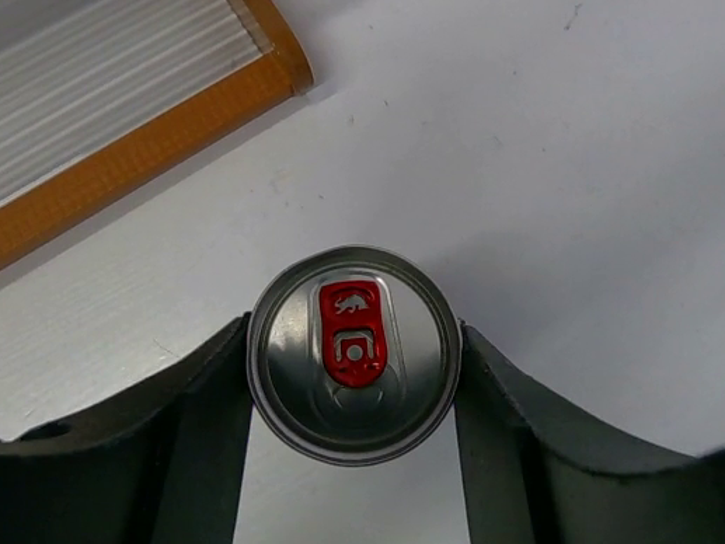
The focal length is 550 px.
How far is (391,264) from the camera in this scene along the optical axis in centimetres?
13.4

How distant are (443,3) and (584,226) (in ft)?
0.449

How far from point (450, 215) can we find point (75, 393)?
19.4cm

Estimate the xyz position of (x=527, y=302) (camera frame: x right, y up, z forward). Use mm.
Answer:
(80, -15, 263)

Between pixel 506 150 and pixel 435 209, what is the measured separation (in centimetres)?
4.8

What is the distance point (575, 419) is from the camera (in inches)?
3.20

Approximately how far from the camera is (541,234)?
26.8 cm

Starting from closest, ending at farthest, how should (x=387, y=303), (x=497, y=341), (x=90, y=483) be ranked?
(x=90, y=483) → (x=387, y=303) → (x=497, y=341)

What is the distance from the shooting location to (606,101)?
0.278 metres

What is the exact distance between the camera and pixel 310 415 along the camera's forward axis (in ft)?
0.415

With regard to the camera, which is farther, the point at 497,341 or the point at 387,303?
the point at 497,341

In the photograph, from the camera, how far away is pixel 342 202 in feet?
0.879

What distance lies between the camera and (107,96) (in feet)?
0.893

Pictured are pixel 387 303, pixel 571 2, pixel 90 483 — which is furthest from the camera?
pixel 571 2

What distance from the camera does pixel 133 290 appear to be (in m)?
0.261

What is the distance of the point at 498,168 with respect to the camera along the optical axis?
10.70 inches

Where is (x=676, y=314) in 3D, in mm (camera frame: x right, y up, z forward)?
(155, -21, 264)

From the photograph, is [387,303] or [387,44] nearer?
[387,303]

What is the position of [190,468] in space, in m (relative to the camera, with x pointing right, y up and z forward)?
(-0.028, -0.033, 0.092)

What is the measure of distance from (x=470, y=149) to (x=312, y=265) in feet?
0.543

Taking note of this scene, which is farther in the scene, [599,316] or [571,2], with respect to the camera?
[571,2]

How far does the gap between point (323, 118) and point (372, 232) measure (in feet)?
0.205

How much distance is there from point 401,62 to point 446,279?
114 mm
